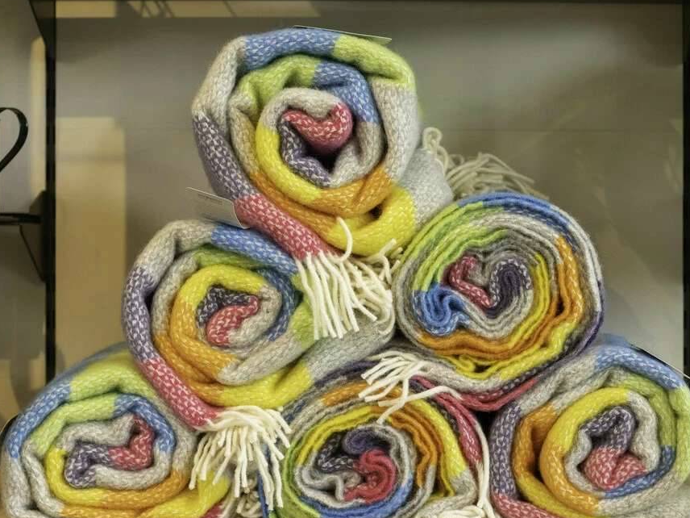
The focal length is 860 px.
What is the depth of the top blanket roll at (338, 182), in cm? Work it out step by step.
Edge pixels: (259, 33), (356, 330)
Physical size ≈ 31.7 cm
Apparent size = √((356 - 259)² + (330 - 33)²) = 312 px
Depth = focal length · physical size / apparent size = 860 · 31.7 / 312 = 87.4 cm
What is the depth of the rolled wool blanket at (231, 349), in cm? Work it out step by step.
Edge pixels: (233, 226), (234, 495)
Physical size ≈ 27.6 cm
Apparent size = √((234 - 233)² + (495 - 226)²) = 269 px
Depth = focal length · physical size / apparent size = 860 · 27.6 / 269 = 88.2 cm
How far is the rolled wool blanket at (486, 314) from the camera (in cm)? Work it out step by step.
Edge pixels: (417, 353), (589, 236)
Physical size ≈ 21.7 cm
Apparent size = √((589 - 417)² + (353 - 236)²) = 208 px
Depth = focal length · physical size / apparent size = 860 · 21.7 / 208 = 89.7 cm
